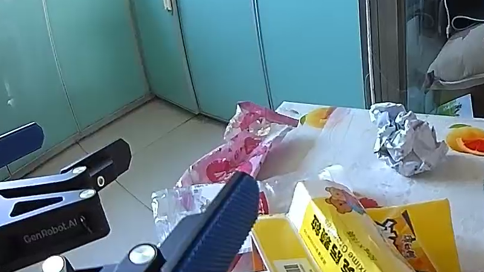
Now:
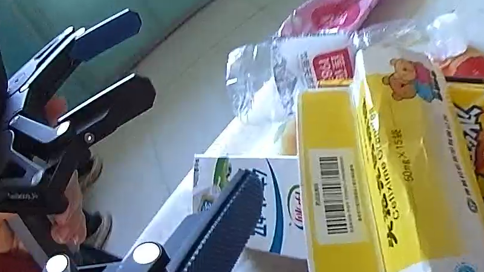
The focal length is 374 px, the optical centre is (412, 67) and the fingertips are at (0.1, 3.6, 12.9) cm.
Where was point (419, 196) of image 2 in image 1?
[385, 268]
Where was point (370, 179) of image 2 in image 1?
out of view
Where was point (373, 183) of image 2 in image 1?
out of view
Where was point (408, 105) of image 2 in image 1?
[350, 216]
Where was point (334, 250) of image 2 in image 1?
out of view
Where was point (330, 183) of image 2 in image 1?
out of view
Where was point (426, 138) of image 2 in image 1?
[371, 236]
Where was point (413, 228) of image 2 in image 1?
out of view
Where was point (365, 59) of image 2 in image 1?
[306, 188]
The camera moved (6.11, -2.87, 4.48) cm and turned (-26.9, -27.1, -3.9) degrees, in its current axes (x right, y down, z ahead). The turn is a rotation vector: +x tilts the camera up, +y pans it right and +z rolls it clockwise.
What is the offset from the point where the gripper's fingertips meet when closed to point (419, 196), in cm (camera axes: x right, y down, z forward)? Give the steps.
Same point in image 1: (385, 268)
Lens distortion: large, but it mostly cancels out here
Without the rotation = (385, 268) rotated by (26.9, 27.1, 3.9) degrees = (558, 84)
Shift in x = 558 - 419 = 139 px
Pixels from centre = 558 - 412 = 146 px
Depth = (focal length * move right - pixels from centre * move ahead) / shift = (374 * 6.11 - 146 * 4.48) / 139 = (2285.14 - 654.08) / 139 = 1631.06 / 139 = 11.7 cm
Right of the camera ~ 0.2 cm
Down from the camera ~ 4.3 cm
Offset = (right, down, depth) - fingertips = (0.2, 4.3, 11.7) - (0.1, 3.6, 12.9) = (0.1, 0.7, -1.2) cm
Would the fingertips close on that exact spot? yes
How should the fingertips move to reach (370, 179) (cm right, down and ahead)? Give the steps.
Same point in image 1: out of view, so can't triangulate
Depth ~ 15.1 cm
Right of the camera ~ -1.8 cm
Down from the camera ~ 4.7 cm
Offset = (right, down, depth) - fingertips = (-1.8, 4.7, 15.1) - (0.1, 3.6, 12.9) = (-1.9, 1.1, 2.2) cm
Would the fingertips close on that exact spot? no
